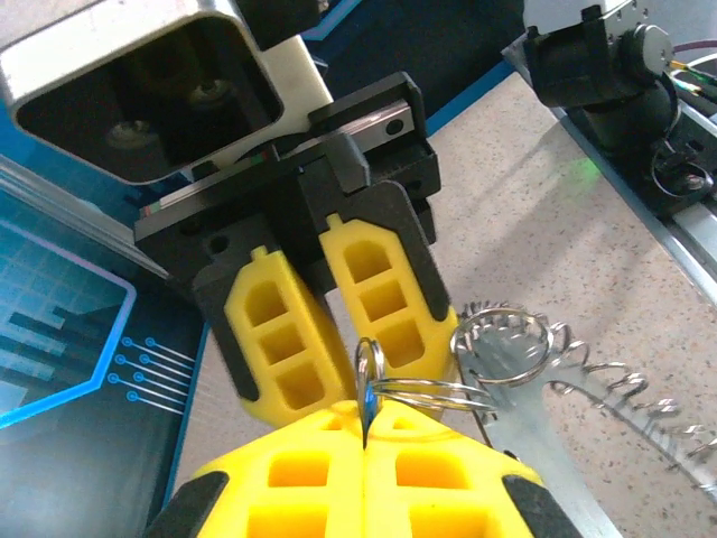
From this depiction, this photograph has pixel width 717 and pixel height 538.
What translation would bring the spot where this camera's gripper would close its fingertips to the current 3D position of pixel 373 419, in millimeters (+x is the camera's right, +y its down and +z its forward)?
(2, -6, -12)

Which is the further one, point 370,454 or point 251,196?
point 251,196

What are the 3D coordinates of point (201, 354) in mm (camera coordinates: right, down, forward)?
(-307, 169, 850)

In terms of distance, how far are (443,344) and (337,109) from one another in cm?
7.7

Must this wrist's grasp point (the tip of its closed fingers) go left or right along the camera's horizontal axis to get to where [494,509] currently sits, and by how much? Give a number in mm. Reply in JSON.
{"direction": "right", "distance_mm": 16}

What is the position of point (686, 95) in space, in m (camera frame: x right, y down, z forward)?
(0.304, -0.160, 0.400)

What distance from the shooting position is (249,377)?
0.362ft

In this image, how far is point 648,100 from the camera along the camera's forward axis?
35.3 centimetres

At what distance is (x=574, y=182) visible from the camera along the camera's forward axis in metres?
0.441

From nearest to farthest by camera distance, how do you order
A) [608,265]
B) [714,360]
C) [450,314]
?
[450,314] < [714,360] < [608,265]

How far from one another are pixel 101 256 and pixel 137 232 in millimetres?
805

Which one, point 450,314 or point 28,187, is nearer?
point 450,314

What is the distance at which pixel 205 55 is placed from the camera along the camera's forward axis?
0.258 feet

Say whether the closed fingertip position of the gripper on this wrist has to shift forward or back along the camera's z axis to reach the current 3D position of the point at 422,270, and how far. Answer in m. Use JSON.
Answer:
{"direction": "forward", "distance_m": 0.019}

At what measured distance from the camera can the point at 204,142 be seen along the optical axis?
0.099m

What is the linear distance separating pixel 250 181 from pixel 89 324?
29.55 inches

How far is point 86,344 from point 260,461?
782mm

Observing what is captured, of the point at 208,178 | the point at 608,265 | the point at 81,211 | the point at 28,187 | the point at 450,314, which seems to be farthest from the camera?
the point at 81,211

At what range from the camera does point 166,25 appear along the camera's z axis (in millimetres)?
68

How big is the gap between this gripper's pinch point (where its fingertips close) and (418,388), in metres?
0.020

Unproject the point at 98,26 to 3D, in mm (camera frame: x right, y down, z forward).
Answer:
(-41, -38, 68)

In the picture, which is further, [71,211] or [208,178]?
[71,211]

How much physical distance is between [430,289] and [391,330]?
0.014 metres

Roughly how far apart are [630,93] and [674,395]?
0.227 metres

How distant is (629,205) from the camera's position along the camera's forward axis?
0.385 metres

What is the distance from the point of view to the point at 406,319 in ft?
0.360

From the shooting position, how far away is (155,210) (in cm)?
13.0
